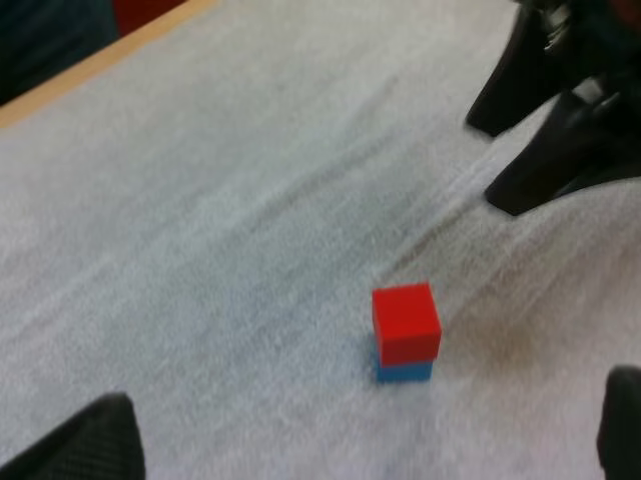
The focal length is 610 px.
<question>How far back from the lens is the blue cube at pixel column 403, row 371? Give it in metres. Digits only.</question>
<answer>0.411</answer>
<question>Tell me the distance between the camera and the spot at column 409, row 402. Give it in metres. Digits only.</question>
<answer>0.417</answer>
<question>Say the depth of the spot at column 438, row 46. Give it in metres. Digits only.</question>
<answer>0.643</answer>
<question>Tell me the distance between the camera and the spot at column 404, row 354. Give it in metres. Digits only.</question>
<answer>0.387</answer>
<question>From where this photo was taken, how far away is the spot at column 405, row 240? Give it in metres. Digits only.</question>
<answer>0.498</answer>
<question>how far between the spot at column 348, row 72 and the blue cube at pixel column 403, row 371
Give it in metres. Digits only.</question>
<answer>0.352</answer>
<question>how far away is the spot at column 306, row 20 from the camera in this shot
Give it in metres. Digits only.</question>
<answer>0.701</answer>
